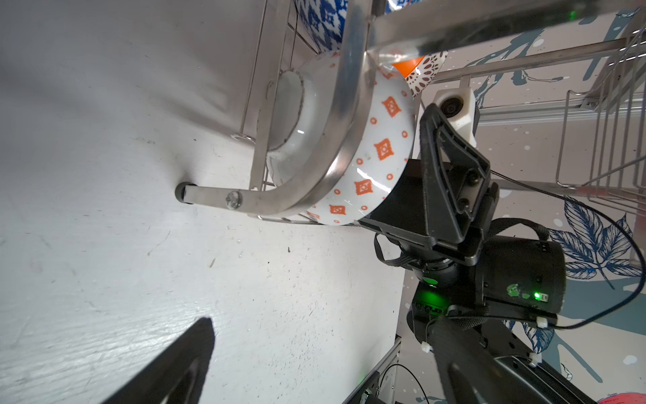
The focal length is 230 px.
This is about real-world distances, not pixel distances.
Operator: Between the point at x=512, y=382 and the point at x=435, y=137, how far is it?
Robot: approx. 10.5 cm
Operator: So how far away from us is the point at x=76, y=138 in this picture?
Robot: approx. 13.1 cm
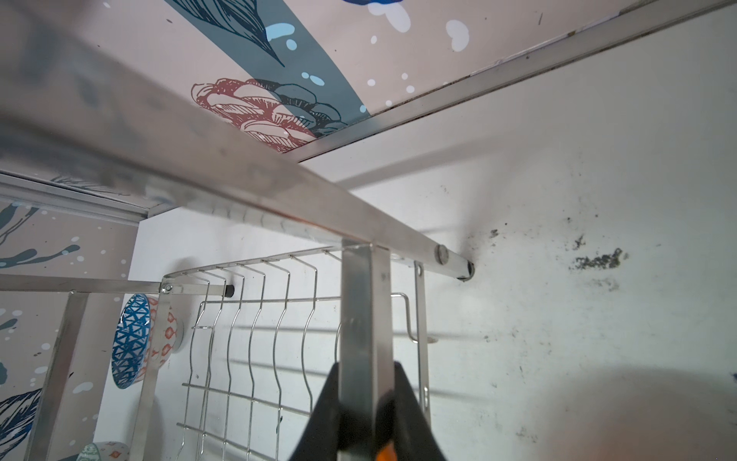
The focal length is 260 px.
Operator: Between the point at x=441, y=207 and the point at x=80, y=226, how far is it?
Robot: approx. 74.4 cm
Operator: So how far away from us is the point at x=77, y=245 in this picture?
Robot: approx. 53.9 cm
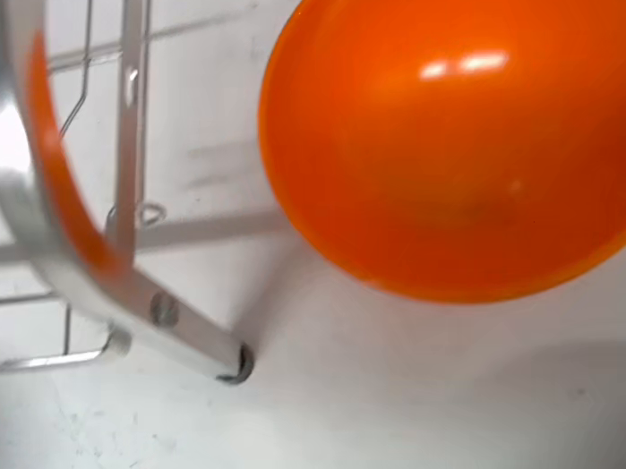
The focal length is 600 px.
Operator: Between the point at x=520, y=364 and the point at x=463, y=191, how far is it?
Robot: approx. 5.7 cm
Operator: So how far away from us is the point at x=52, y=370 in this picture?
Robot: approx. 23.6 cm
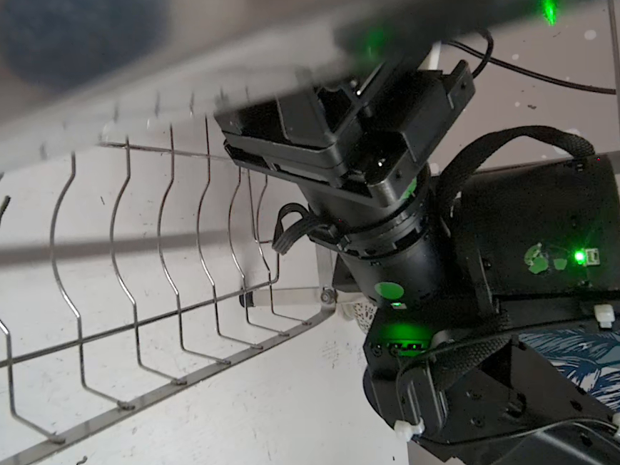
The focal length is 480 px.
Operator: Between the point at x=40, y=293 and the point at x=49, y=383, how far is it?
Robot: approx. 4.5 cm
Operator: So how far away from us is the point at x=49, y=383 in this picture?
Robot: approx. 23.6 cm
